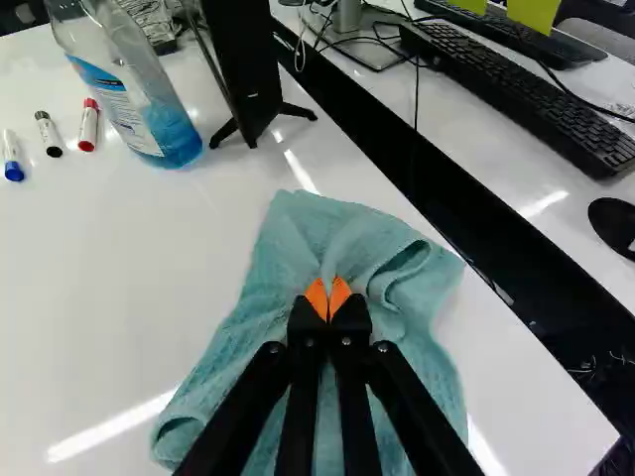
| the keyboard at (527, 89) distance from lens | 0.34 m |
| pixel (461, 265) range from camera | 0.21 m |
| distance camera to pixel (535, 114) | 0.31 m |
| nearest pick (pixel (103, 461), pixel (366, 191)) | pixel (103, 461) |
| pixel (131, 353) camera range | 0.19 m |
| depth reading for pixel (161, 118) | 0.25 m |
| Euclidean pixel (498, 118)–the keyboard at (527, 89) | 0.06 m |
